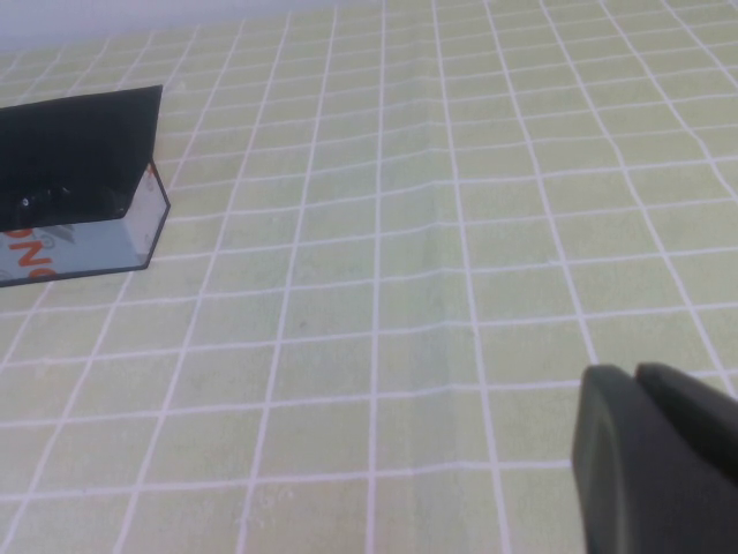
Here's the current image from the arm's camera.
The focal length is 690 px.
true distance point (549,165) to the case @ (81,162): 28.6 cm
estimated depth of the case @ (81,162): 42.2 cm
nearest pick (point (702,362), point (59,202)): Point (702,362)
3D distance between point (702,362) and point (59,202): 34.2 cm
